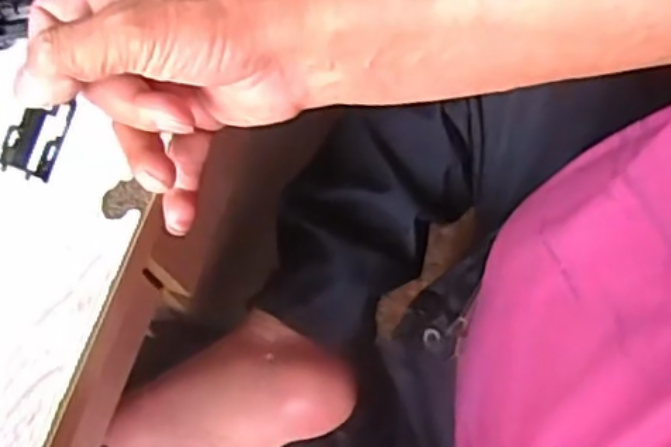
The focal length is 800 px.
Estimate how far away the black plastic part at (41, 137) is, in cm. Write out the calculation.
Edges: (72, 102), (40, 181)
Real size: about 3.5 cm
Apparent size = sqrt((72 - 40)^2 + (181 - 102)^2) = 85 px
Depth = focal length * real size / apparent size = 800 * 3.5 / 85 = 32.9 cm
